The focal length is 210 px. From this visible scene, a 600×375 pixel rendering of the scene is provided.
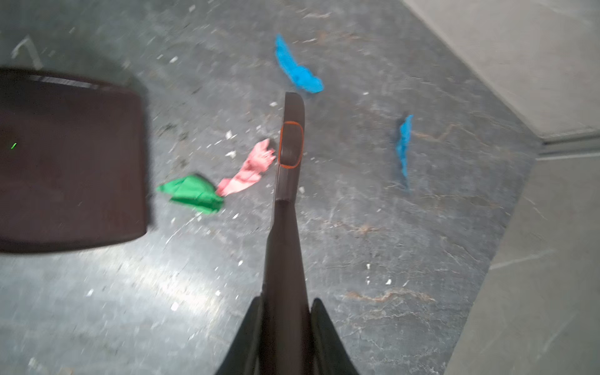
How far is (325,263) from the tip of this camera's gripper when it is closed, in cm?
24.2

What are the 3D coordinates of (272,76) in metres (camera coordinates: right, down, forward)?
(-0.021, -0.150, 0.300)

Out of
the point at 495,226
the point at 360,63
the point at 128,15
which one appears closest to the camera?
the point at 128,15

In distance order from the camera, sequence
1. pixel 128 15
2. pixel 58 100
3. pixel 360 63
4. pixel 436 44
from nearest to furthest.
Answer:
pixel 58 100 < pixel 128 15 < pixel 360 63 < pixel 436 44

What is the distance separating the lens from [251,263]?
297 millimetres

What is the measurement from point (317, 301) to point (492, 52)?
0.513 m

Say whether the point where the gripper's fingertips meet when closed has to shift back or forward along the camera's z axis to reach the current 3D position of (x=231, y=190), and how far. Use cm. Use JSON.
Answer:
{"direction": "forward", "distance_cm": 19.6}

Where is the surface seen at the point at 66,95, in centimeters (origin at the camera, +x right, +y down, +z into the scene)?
(-25.4, -10.1, 24.1)

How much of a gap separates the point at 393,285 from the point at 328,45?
14.76 inches

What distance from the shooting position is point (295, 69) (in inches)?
11.86

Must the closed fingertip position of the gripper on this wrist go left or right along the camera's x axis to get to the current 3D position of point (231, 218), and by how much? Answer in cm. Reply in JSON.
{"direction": "left", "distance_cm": 7.5}

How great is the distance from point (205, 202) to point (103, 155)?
12.9 cm

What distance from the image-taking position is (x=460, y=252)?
378 millimetres

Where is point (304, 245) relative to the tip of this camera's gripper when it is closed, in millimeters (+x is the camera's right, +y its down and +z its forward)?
(27, 30, 219)

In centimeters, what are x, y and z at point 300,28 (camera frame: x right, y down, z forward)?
(2.0, -22.0, 30.9)

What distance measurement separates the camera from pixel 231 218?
0.954ft

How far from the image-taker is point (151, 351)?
0.271 metres

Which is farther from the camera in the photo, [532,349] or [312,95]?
[532,349]

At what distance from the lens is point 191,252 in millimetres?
280

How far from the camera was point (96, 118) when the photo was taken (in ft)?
0.825

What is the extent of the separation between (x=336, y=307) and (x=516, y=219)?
0.404 meters

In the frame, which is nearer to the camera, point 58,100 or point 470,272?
point 58,100

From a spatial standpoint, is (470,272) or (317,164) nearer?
(317,164)

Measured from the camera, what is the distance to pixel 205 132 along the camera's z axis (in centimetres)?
28.2

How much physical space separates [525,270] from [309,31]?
21.99 inches

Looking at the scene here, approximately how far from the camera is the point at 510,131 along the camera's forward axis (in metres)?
0.401

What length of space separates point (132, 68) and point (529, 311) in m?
0.710
